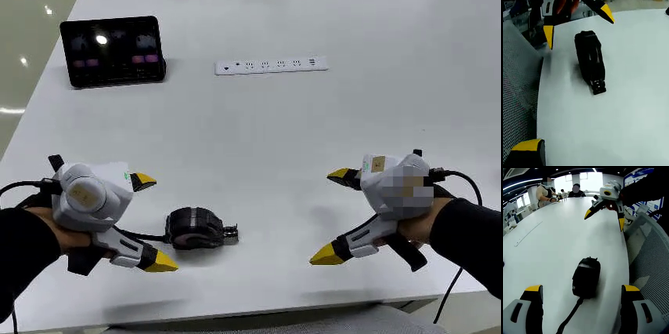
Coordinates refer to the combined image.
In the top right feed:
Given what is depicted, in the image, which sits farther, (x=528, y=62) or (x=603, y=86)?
(x=528, y=62)

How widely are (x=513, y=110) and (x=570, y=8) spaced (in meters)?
0.258

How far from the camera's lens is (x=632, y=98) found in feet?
0.716

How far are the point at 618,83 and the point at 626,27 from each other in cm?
26.8

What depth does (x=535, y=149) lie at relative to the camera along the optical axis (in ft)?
0.321

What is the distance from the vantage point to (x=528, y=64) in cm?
34.7

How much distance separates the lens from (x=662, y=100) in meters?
0.199

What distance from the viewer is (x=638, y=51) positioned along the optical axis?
308mm

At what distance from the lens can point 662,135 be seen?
0.161 m

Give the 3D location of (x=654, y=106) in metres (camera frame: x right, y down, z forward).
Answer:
(0.107, 0.039, 0.196)

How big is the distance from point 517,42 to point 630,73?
30.7cm

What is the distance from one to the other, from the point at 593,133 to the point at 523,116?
0.474ft

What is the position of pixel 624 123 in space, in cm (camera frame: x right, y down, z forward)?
(5.4, 6.0, 19.2)

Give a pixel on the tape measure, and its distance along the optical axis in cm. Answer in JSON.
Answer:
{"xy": [590, 60], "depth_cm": 25.2}

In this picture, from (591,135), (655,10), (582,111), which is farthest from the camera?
(655,10)

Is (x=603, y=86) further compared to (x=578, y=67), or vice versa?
(x=578, y=67)

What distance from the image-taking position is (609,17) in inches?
10.29

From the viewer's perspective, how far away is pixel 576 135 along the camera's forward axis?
19.6 cm
